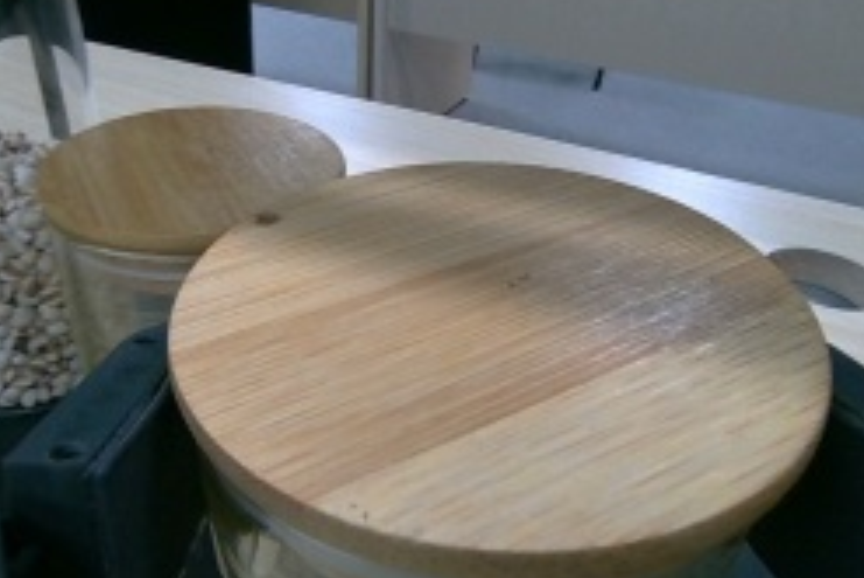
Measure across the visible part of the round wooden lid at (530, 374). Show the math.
True size: about 6.2 cm
Edge pixels: (176, 374), (827, 374)
Size in the image = 827 - 176 = 651 px
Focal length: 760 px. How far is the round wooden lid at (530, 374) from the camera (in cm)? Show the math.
Distance from the camera = focal length * true size / size in the image = 760 * 6.2 / 651 = 7.2 cm
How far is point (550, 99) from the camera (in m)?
2.327
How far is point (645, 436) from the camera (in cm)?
6.6
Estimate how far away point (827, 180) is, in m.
1.964
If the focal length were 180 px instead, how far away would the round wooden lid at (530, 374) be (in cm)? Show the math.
Distance from the camera = focal length * true size / size in the image = 180 * 6.2 / 651 = 1.7 cm
